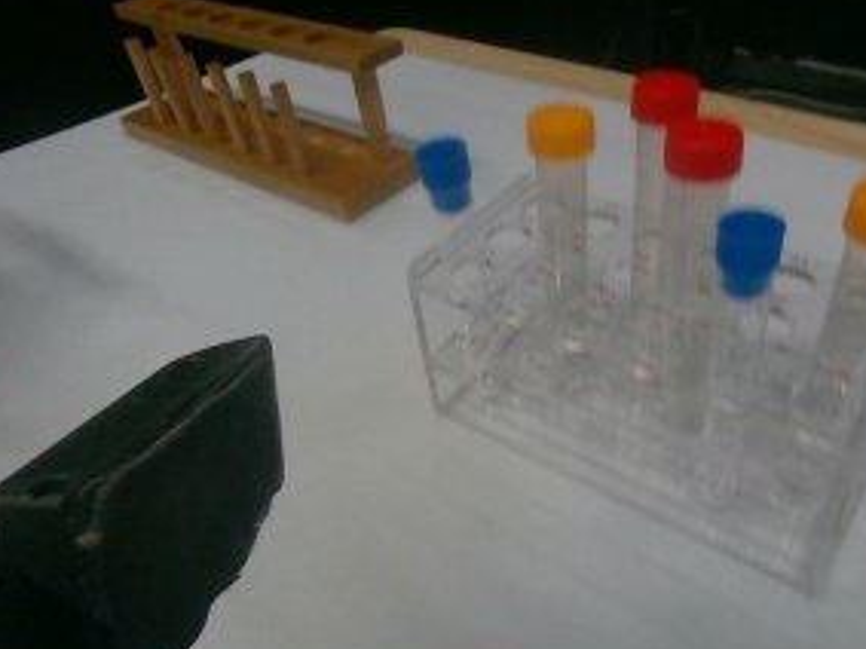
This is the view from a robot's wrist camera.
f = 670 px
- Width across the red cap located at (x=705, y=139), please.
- 1.9 centimetres.
